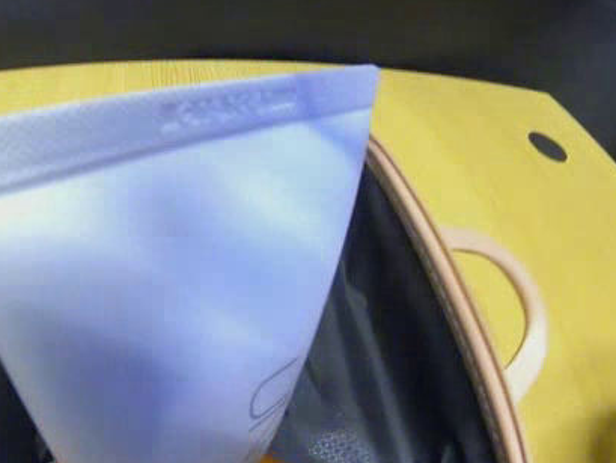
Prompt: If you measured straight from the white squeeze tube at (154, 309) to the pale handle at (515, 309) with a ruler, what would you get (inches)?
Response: about 13 in

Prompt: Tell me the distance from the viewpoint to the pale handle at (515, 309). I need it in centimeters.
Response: about 33 cm

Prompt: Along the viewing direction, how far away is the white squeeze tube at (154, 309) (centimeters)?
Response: about 5 cm

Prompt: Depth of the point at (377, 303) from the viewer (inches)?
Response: about 10 in

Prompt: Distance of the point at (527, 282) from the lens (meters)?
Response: about 0.36 m

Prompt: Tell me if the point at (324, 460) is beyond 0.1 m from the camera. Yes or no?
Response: yes

